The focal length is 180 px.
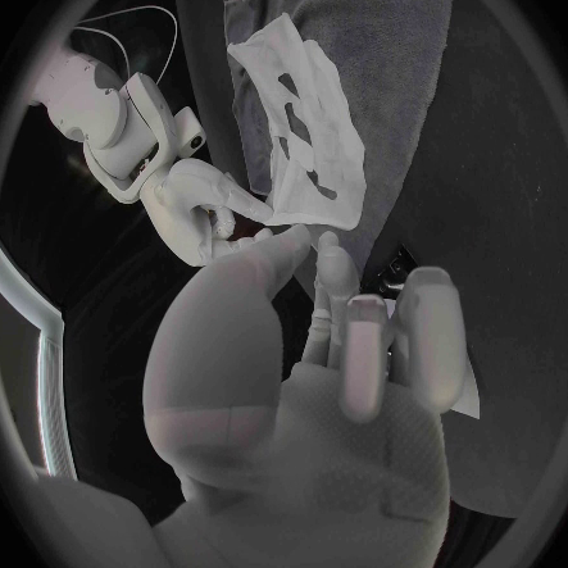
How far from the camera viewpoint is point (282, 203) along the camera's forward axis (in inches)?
9.89

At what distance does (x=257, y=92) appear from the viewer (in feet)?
0.585

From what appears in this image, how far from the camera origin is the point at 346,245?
0.680ft

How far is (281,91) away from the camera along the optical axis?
14.8cm

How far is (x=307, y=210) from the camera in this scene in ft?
0.731

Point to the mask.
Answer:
(310, 123)
